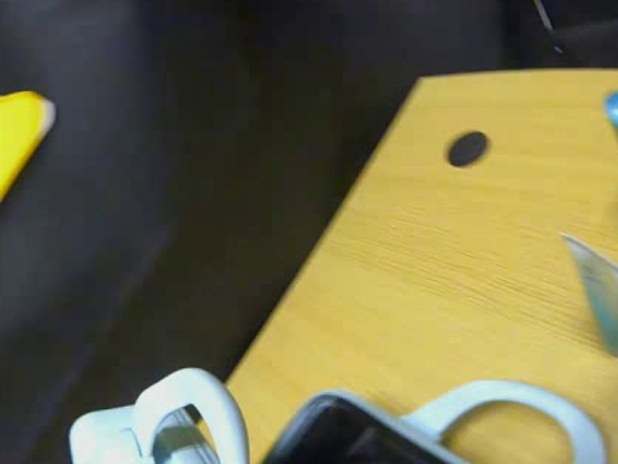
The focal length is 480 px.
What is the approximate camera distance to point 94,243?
17.47 inches

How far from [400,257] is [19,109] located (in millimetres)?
420

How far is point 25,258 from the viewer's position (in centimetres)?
40.6

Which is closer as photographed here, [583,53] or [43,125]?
[43,125]

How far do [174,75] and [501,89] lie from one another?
0.382 metres

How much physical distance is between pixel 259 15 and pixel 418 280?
37.7 cm

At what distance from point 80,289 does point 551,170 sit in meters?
0.499

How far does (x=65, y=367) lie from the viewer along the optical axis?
0.444 meters

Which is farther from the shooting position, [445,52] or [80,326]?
[445,52]

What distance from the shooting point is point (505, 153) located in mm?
462

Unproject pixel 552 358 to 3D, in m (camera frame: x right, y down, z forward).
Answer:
(0.192, 0.102, 0.314)

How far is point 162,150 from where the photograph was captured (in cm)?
46.5

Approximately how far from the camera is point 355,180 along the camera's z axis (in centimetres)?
60.7

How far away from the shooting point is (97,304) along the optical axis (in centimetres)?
45.5

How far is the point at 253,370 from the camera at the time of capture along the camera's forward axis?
52.1 centimetres

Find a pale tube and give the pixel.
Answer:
[605,295]

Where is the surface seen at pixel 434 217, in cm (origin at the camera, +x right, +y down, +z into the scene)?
(13.3, -2.0, 47.9)
